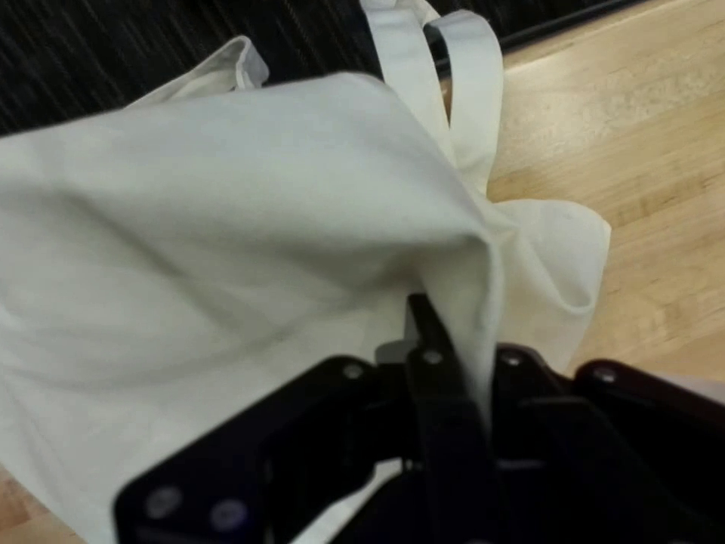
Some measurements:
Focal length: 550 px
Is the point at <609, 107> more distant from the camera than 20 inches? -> Nope.
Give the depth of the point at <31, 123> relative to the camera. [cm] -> 109.7
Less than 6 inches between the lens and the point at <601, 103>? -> Nope.
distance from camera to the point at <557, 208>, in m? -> 0.264
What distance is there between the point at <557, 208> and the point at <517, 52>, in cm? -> 7.6
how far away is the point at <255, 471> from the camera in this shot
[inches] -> 3.5
